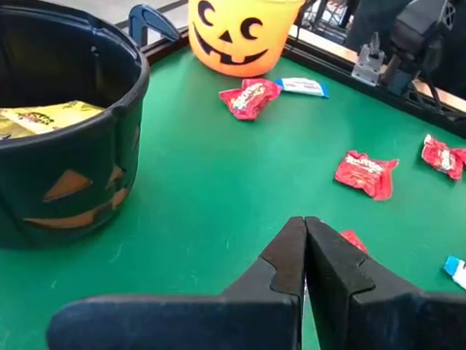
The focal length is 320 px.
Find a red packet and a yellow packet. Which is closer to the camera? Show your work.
Red packet: at (363, 173), depth ≈ 41.2 cm
Yellow packet: at (41, 120), depth ≈ 24.2 cm
Comparison: 24.2 < 41.2
Closer: yellow packet
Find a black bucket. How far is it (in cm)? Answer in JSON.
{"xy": [49, 56], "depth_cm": 27.7}
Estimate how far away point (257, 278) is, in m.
0.064
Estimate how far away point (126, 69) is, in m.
0.261
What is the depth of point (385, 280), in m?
0.063
